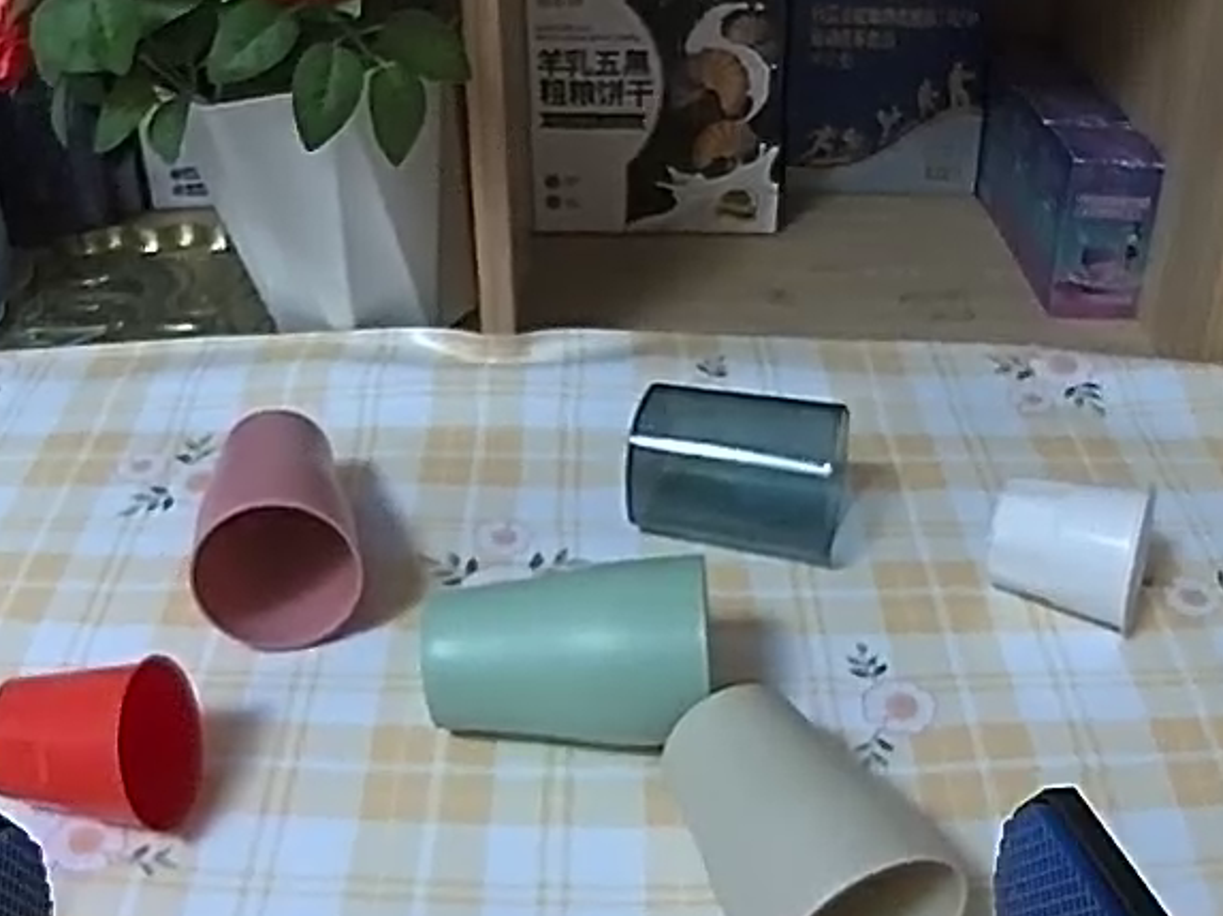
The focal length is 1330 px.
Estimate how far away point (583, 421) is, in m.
0.66
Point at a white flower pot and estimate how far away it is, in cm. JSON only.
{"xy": [346, 235], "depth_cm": 69.1}
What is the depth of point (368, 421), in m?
0.67
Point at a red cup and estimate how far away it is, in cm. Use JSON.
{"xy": [109, 746], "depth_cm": 42.3}
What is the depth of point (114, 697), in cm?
43.1
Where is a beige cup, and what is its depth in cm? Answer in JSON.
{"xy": [799, 880], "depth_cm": 36.2}
